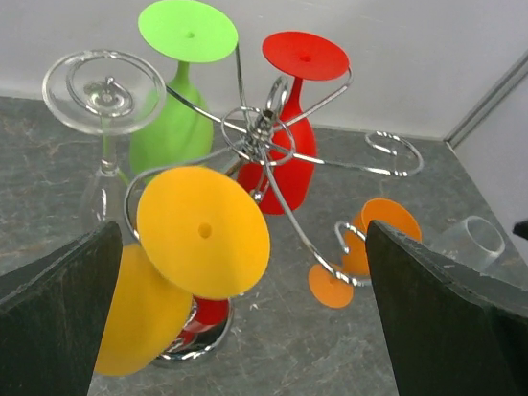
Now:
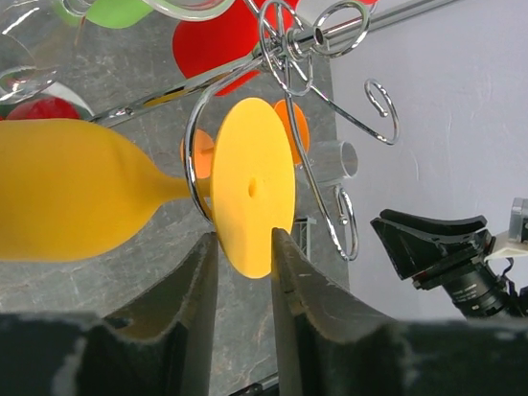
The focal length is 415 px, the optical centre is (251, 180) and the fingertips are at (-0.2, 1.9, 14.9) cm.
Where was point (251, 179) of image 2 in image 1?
[202, 224]
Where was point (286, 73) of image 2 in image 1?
[262, 153]
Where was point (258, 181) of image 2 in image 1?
[211, 225]
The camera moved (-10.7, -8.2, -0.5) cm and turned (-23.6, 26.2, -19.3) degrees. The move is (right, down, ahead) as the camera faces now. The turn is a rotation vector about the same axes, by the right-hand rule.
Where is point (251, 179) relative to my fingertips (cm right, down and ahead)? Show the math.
Match in image 1: (202, 224)
Lens distortion: small
With the camera's turn undone = (202, 224) rotated by (23.6, -26.2, 19.3) degrees = (-9, -23)
Shift in x = -9 - 251 = -260 px
Pixels from centre = -9 - 251 = -260 px
Depth = (focal length * move right - pixels from centre * move ahead) / shift = (415 * (-10.7) - (-260) * (-0.5)) / (-260) = (-4440.5 - 130) / (-260) = -4570.5 / (-260) = 17.6 cm
Right of the camera = (x - centre x) * depth / focal length = (251 - 251) * 17.6 / 415 = 0.0 cm
Down from the camera = (y - centre y) * depth / focal length = (179 - 180) * 17.6 / 415 = 0.0 cm
From the fingertips = (right, down, depth) - fingertips = (0.0, 0.0, 17.6) - (-0.2, 1.9, 14.9) = (0.2, -1.9, 2.7) cm
Between the fingers? no
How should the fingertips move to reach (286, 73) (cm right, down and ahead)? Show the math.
Match in image 1: (262, 153)
Lens distortion: small
With the camera's turn undone = (262, 153) rotated by (23.6, -26.2, 19.3) degrees = (95, -77)
Shift in x = 95 - 286 = -191 px
Pixels from centre = 95 - 251 = -156 px
Depth = (focal length * move right - pixels from centre * move ahead) / shift = (415 * (-10.7) - (-156) * (-0.5)) / (-191) = (-4440.5 - 78) / (-191) = -4518.5 / (-191) = 23.7 cm
Right of the camera = (x - centre x) * depth / focal length = (286 - 251) * 23.7 / 415 = 2.0 cm
Down from the camera = (y - centre y) * depth / focal length = (73 - 180) * 23.7 / 415 = -6.1 cm
From the fingertips = (right, down, depth) - fingertips = (2.0, -6.1, 23.7) - (-0.2, 1.9, 14.9) = (2.2, -8.0, 8.8) cm
Between the fingers? no
